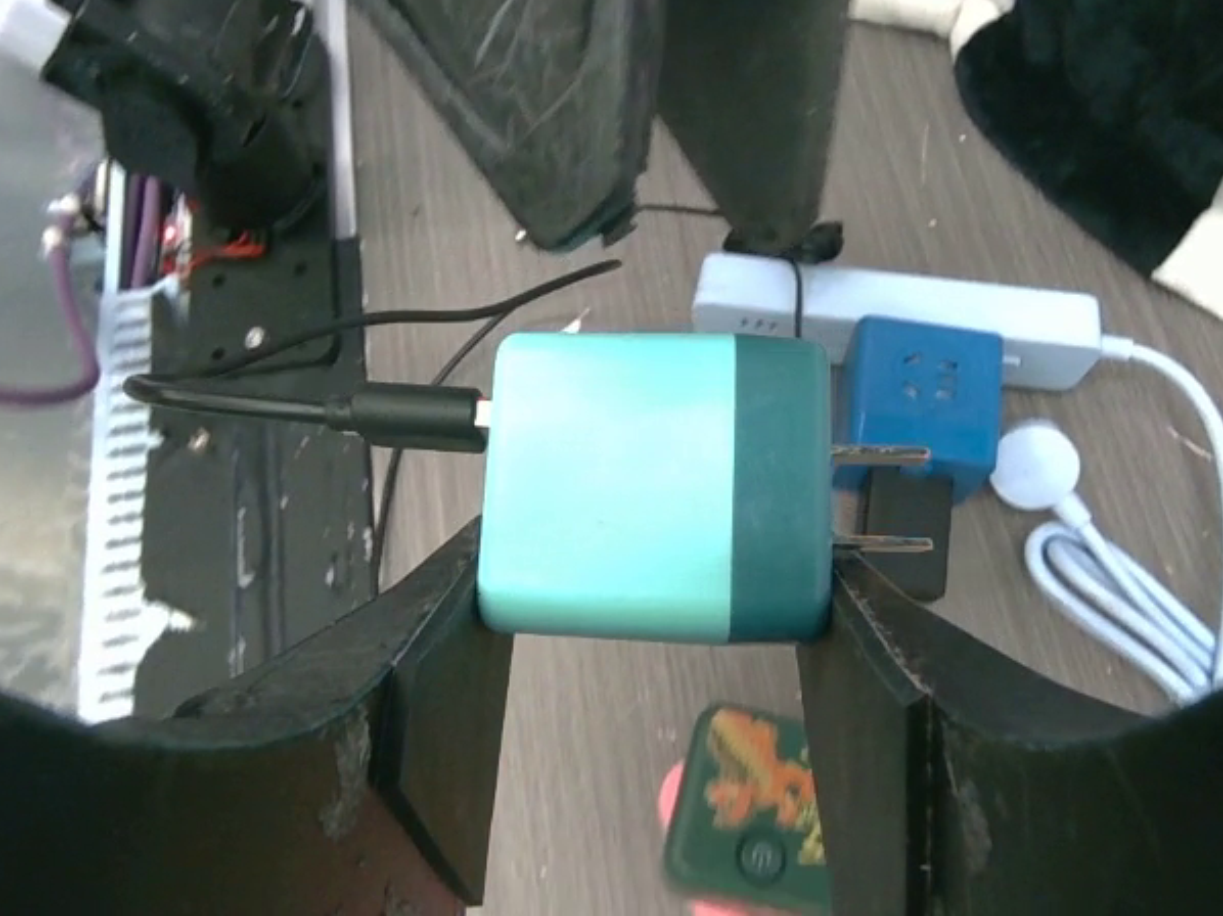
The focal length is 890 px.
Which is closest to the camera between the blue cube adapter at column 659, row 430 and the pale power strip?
The blue cube adapter.
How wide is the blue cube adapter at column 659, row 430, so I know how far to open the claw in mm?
Roughly 44 mm.
